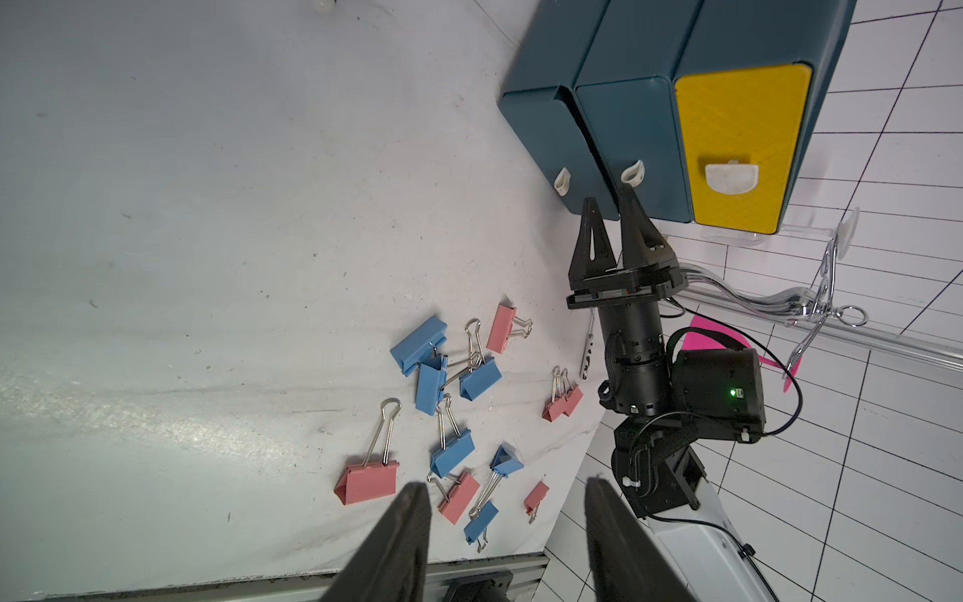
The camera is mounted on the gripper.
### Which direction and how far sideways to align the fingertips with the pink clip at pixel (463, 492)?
42 millimeters left or so.

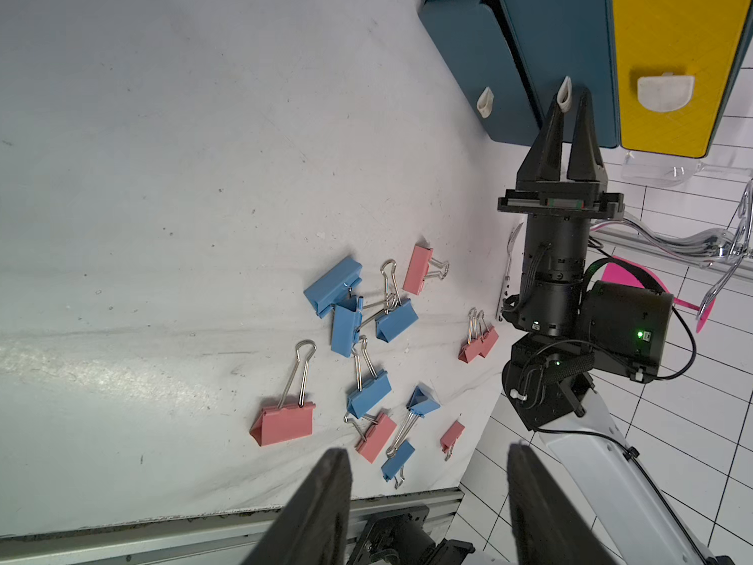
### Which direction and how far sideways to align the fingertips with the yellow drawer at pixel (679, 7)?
158 millimeters right or so.

